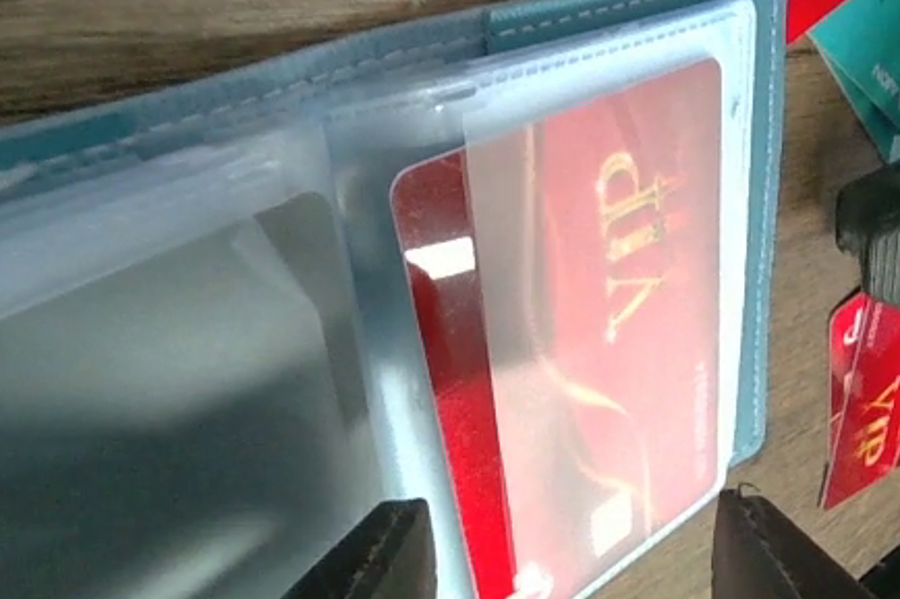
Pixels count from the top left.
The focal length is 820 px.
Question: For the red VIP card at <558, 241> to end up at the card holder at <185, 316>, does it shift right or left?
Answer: left

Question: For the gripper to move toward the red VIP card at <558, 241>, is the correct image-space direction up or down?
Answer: up

